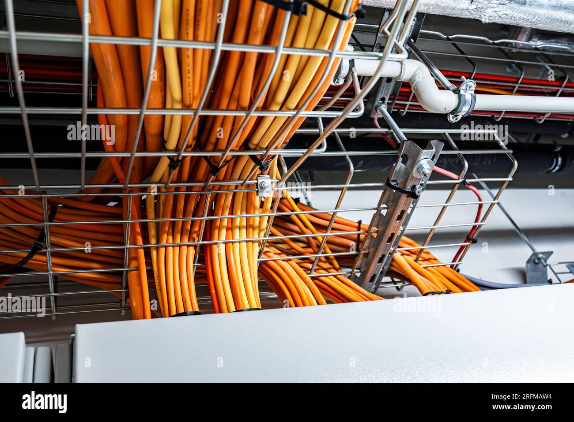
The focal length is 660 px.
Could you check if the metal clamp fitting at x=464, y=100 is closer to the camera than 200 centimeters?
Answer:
Yes.
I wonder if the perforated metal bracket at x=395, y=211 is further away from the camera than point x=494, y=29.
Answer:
No.
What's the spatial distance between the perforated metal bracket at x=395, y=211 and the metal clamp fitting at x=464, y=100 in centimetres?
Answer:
19.7 centimeters.
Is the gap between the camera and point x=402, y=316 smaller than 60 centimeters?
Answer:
No.
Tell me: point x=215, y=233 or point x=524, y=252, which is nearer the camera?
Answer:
Point x=215, y=233.
